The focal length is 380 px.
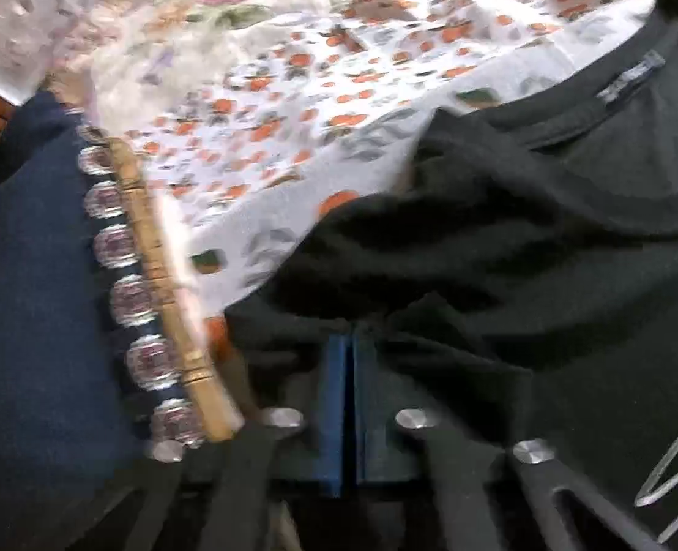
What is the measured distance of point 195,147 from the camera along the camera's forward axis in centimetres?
50.8

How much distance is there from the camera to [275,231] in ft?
0.52

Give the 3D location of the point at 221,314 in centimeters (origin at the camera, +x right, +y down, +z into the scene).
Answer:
(-5.0, 1.7, 15.6)

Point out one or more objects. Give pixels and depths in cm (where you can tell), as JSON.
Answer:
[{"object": "T-shirt", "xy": [604, 271], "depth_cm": 11.1}, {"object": "folded navy garment", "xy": [10, 308]}]

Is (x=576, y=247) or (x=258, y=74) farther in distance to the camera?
(x=258, y=74)

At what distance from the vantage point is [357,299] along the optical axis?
0.14 m

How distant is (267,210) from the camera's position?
160 millimetres

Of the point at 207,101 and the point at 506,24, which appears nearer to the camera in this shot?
the point at 506,24

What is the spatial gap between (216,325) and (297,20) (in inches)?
23.55

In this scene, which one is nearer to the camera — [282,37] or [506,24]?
[506,24]

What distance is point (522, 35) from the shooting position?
347mm

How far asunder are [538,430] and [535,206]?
7.8cm

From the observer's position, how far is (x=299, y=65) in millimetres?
505

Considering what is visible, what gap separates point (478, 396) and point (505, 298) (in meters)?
0.04

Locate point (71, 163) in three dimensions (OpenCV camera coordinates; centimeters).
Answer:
(-9.1, -3.6, 10.0)

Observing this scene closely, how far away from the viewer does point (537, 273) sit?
0.393ft

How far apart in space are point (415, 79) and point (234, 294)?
0.36 metres

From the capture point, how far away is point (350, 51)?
47.7cm
